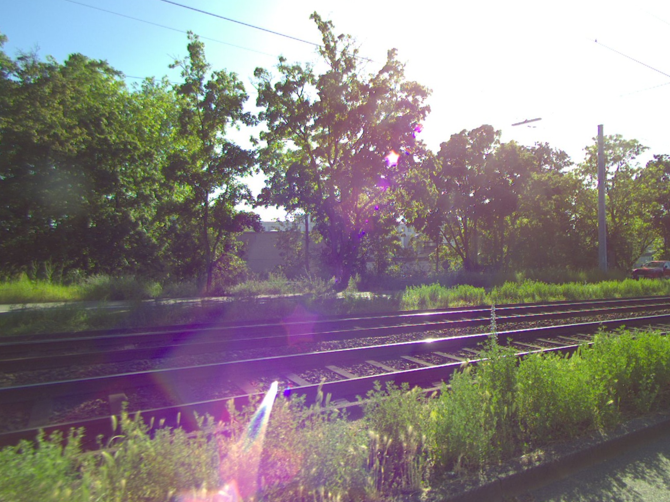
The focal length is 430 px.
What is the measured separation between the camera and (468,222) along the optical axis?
39016 mm

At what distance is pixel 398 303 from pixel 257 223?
868 centimetres

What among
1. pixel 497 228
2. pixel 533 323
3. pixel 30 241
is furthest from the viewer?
pixel 497 228

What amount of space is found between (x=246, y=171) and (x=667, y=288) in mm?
19151

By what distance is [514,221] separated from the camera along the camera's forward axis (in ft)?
123

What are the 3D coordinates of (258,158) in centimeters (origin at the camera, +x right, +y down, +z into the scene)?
(-291, -341, 1671)

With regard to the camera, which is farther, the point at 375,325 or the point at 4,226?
the point at 4,226

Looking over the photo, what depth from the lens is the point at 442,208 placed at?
30.9 metres

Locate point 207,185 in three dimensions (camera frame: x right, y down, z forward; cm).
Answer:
(-479, -235, 1647)

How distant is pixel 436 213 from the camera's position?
102 ft

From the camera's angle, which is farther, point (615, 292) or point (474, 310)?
point (615, 292)

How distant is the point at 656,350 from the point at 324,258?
82.4 feet

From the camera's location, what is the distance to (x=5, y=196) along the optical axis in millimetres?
19840

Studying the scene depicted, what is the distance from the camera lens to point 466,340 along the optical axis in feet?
25.4

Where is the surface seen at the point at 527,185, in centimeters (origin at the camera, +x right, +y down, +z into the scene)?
(1481, -486, 3297)

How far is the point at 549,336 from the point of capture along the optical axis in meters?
8.28

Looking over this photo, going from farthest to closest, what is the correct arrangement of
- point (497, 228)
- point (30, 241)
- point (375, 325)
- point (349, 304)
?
1. point (497, 228)
2. point (30, 241)
3. point (349, 304)
4. point (375, 325)

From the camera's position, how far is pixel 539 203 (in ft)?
122

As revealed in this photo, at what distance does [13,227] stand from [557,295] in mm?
23452

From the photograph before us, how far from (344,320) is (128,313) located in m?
4.58

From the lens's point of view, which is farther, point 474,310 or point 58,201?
point 58,201

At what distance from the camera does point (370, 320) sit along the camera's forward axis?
10.3 metres

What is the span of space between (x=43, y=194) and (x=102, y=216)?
17.3 feet
